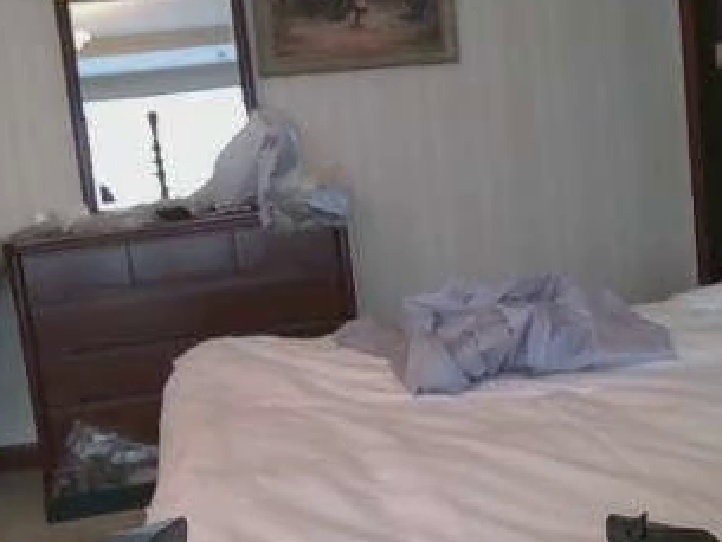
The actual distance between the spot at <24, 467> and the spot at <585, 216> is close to 2.49 meters.
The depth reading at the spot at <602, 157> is 3.95 meters.
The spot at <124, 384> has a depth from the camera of 3.20 meters.
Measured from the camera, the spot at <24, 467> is 3.57 meters away.
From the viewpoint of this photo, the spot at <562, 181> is 3.93 meters away.
